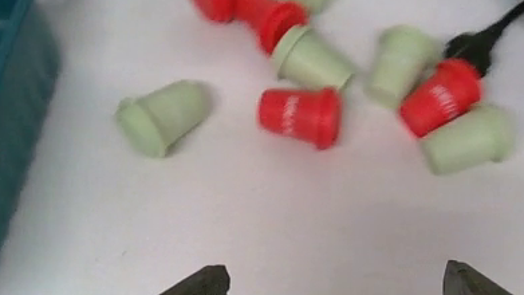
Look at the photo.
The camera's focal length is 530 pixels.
Relative to the end effector, the black plug @ (x=469, y=46) falls on the right.
The forward offset of the black plug @ (x=469, y=46) from the gripper's fingertips along the gripper's axis is 20.2 cm.
